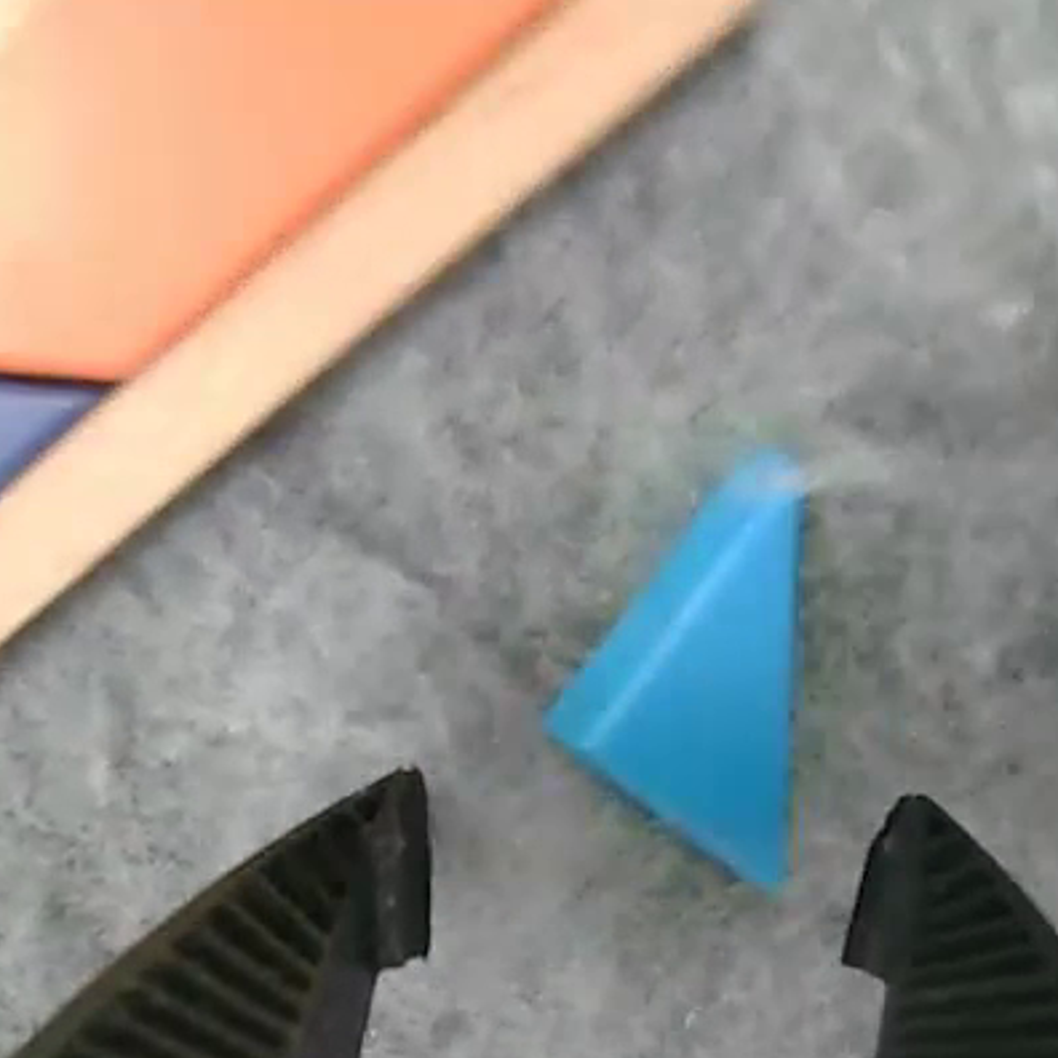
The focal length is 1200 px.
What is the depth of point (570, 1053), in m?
0.146
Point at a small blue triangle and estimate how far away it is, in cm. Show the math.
Location: (674, 712)
Edge pixels: (585, 663), (791, 671)
Size in pixels = √((791 - 585)² + (671 - 663)²) = 206 px
Real size ≈ 2.1 cm
Depth = focal length · real size / size in pixels = 1200 · 2.1 / 206 = 12.2 cm
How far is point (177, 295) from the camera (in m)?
0.103
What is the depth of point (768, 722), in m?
0.121
